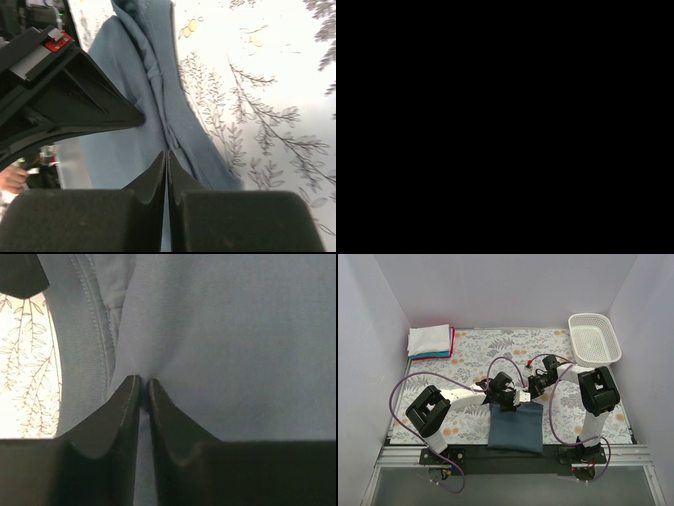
How far to the side of the end effector does the blue cloth near column 259, row 292 lie? Use cm. Use a full sentence.
The left/right displacement of the blue cloth near column 259, row 292 relative to the tool tip is 5.5 centimetres right.
